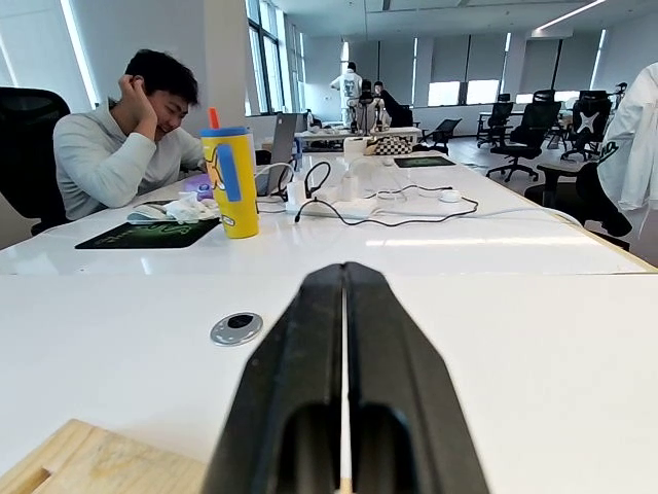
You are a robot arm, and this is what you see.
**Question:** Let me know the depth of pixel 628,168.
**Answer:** Its depth is about 138.0 cm.

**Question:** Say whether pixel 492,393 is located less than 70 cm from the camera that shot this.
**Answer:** yes

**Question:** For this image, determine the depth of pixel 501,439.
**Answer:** Its depth is about 22.7 cm.

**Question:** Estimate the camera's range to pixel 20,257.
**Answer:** Roughly 59.8 cm from the viewpoint.

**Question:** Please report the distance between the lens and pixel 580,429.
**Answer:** Its depth is about 23.0 cm.

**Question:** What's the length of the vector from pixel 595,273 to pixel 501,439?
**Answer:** Close to 34.4 cm.

